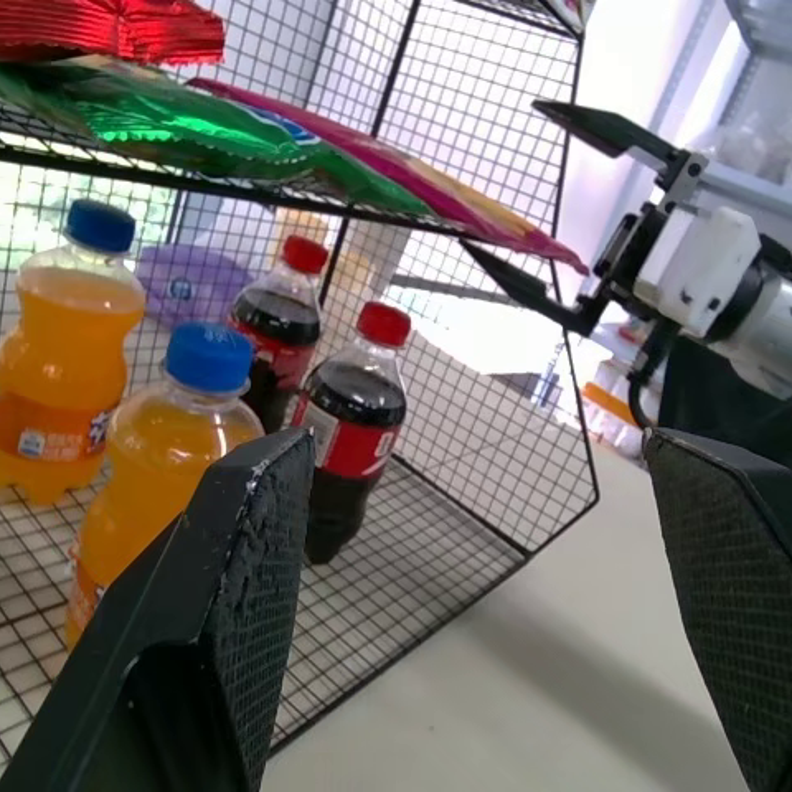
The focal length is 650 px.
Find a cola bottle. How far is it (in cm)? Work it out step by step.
Position in the image: (352, 400)
Opposite edges: (295, 413), (392, 450)
Size in the image = sqrt((392 - 295)**2 + (450 - 413)**2) = 104 px
True size ~ 5.7 cm
Depth = focal length * true size / size in the image = 650 * 5.7 / 104 = 35.6 cm
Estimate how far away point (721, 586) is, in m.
0.078
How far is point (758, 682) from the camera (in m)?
0.070
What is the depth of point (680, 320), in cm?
30.8
